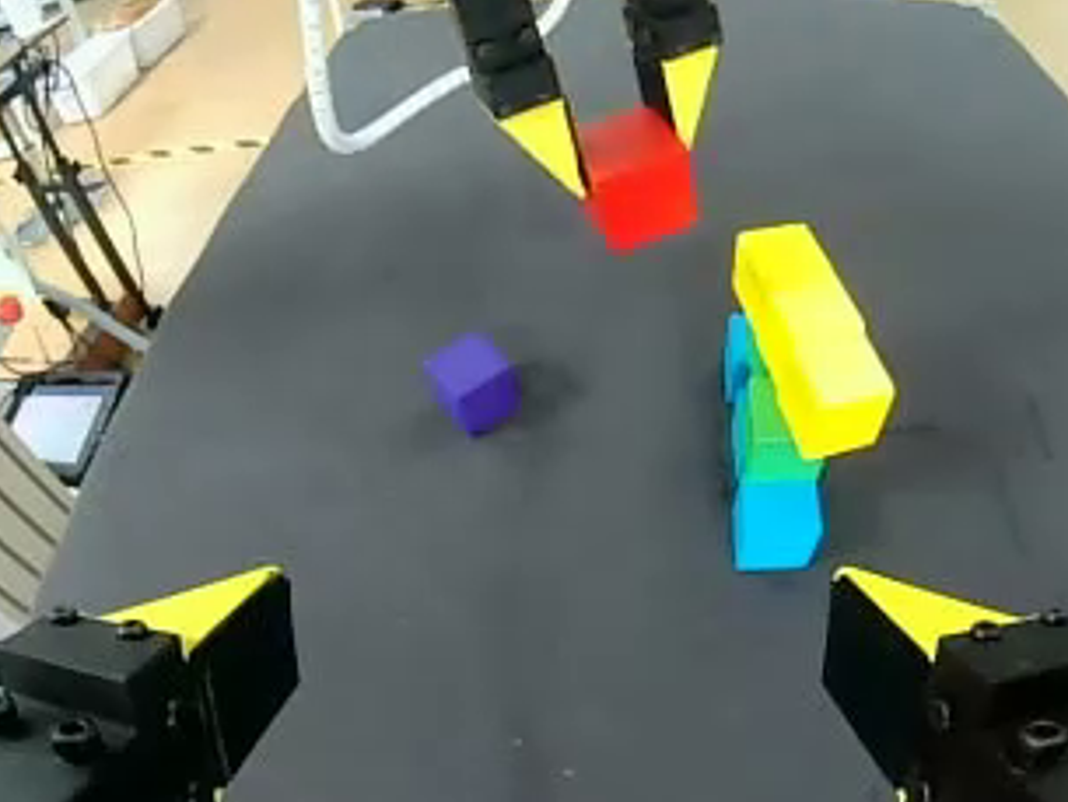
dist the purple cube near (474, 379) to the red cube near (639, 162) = 14.6 cm
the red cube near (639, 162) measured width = 3.2 cm
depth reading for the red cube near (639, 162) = 22.3 cm
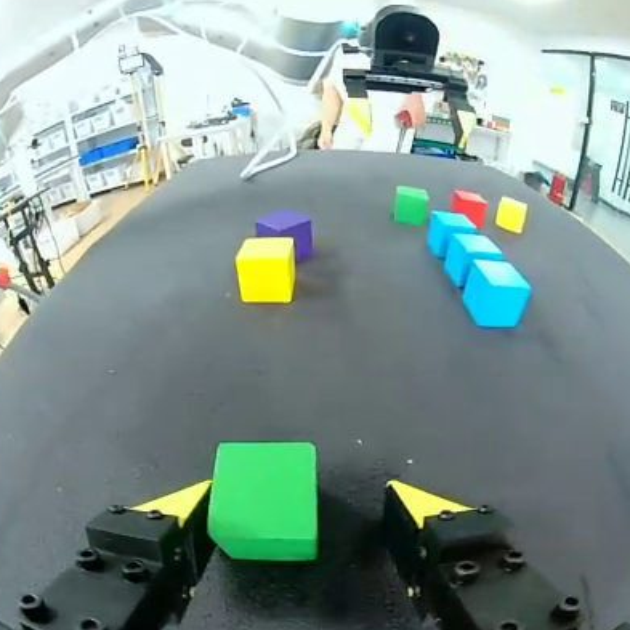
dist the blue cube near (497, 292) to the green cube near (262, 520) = 16.9 cm
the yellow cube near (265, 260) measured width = 3.2 cm
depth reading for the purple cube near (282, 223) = 21.9 cm
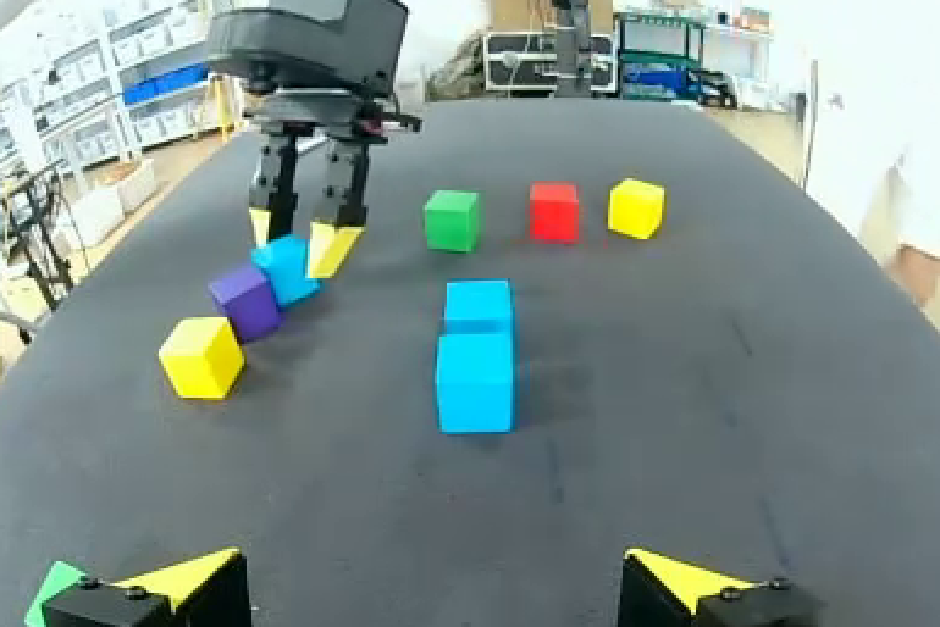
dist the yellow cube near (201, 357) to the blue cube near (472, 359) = 12.9 cm
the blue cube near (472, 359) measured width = 3.0 cm
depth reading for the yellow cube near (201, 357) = 22.6 cm
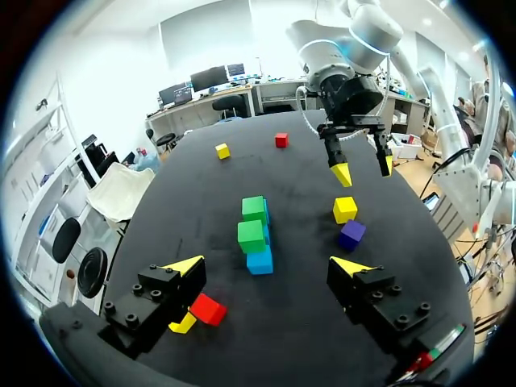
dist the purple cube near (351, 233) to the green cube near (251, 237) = 13.7 cm
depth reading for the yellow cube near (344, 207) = 24.6 cm
